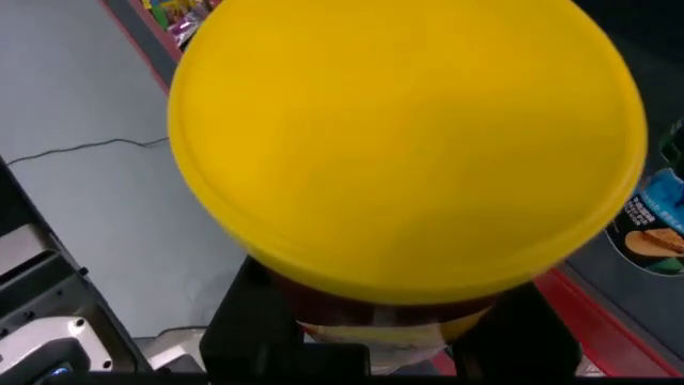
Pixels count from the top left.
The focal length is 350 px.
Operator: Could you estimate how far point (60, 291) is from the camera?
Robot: 0.40 m
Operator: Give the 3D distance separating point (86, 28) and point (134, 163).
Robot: 0.89 m
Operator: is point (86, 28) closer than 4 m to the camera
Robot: yes
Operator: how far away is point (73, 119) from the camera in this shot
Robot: 1.49 m
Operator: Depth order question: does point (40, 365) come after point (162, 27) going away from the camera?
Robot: no
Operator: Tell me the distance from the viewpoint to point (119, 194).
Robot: 1.34 m
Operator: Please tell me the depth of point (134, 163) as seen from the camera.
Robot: 1.40 m
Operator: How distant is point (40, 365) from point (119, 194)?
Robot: 1.13 m
